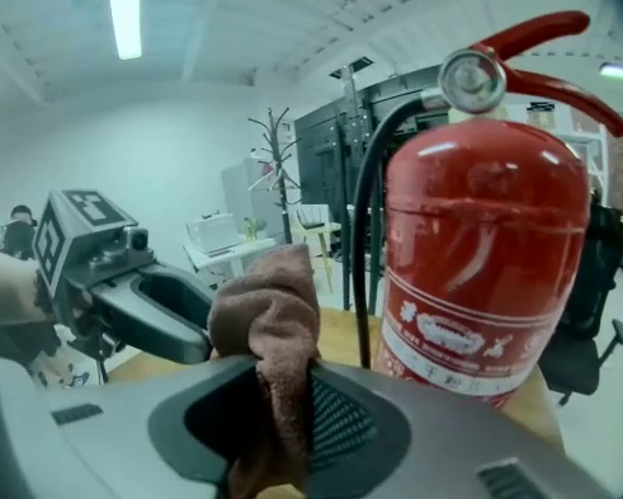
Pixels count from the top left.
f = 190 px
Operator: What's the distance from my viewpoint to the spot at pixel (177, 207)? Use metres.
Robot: 1.81 metres.
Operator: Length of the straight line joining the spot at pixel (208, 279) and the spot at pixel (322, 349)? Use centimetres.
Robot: 219 centimetres.
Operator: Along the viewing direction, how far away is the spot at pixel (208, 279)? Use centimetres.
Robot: 218 centimetres.
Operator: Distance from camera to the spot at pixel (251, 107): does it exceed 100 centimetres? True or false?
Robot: True.
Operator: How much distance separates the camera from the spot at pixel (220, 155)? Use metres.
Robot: 2.02 metres.
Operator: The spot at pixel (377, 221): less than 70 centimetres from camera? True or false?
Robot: False.
